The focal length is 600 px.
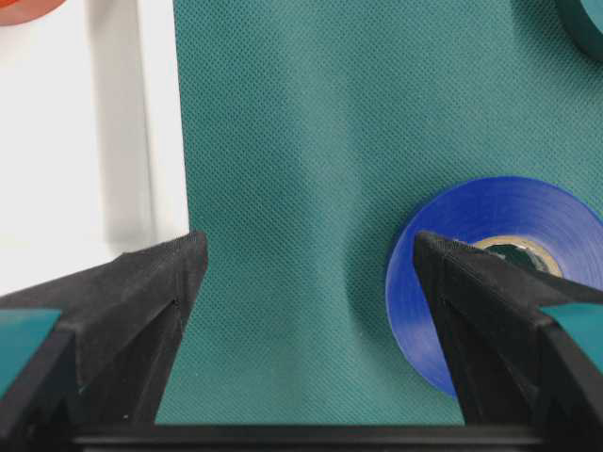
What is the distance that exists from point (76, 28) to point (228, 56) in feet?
0.181

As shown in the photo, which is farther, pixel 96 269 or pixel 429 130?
pixel 429 130

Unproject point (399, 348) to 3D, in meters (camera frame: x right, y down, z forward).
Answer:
(0.038, 0.045, 0.210)

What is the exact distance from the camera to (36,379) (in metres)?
0.084

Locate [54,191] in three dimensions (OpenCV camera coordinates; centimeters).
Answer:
(-8.5, -1.1, 21.5)

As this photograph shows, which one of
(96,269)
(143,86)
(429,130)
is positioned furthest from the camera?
(429,130)

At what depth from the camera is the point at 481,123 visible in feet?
0.666

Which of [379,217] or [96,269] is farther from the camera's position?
[379,217]

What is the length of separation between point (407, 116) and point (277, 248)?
64mm

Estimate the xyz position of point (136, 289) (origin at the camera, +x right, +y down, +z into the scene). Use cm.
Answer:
(-3.0, 1.3, 11.7)

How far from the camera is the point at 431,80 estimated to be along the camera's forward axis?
0.668 feet

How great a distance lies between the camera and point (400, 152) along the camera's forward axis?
0.675 feet

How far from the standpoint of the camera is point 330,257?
0.689 feet

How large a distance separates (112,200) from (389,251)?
0.099m

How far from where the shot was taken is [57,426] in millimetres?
88

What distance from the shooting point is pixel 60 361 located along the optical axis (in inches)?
3.53

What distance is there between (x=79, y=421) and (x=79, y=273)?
0.037 meters

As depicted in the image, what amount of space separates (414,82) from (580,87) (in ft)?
0.181

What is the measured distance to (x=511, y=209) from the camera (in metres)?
0.186

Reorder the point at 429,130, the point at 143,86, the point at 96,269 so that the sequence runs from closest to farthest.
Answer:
the point at 96,269
the point at 143,86
the point at 429,130

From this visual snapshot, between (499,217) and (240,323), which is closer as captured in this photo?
(499,217)

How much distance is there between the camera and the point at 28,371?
3.39 inches

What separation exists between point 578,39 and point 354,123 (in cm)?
7.7
